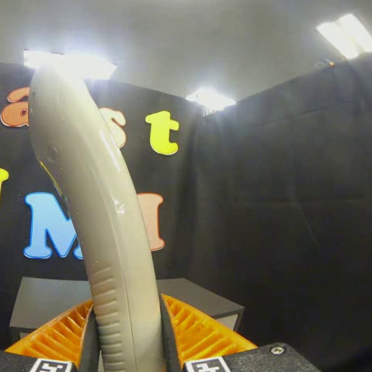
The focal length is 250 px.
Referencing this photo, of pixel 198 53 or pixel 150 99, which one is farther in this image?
pixel 198 53

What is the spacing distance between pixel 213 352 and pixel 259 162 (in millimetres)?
1035

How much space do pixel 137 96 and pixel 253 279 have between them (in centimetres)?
115.0

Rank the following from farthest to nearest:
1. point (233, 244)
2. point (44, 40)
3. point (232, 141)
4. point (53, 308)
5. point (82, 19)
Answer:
point (44, 40)
point (82, 19)
point (232, 141)
point (233, 244)
point (53, 308)

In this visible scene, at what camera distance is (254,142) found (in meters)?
1.097

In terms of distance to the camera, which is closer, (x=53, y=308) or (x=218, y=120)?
(x=53, y=308)

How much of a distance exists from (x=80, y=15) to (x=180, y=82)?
1.799 m

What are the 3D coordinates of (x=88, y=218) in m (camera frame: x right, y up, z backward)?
(-0.043, -0.017, -0.105)

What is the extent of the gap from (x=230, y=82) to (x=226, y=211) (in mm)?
2908

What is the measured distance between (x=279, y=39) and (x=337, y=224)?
2.702 m

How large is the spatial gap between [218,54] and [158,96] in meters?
1.998

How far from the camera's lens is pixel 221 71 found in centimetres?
310.1

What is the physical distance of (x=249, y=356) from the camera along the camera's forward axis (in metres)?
0.068

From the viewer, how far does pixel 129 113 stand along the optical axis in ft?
3.984

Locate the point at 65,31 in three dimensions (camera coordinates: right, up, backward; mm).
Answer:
(-1259, 2081, -2171)

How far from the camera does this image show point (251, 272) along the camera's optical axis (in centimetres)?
95.2

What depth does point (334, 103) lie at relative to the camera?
0.784 metres

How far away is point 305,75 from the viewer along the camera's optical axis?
89.4cm

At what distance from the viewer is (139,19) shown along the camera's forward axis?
2137 millimetres

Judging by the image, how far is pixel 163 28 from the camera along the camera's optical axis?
7.546ft

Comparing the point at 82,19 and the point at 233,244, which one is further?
the point at 82,19

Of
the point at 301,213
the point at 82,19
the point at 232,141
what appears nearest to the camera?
the point at 301,213

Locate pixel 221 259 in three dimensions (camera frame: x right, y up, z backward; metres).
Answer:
(0.172, -0.370, -1.099)
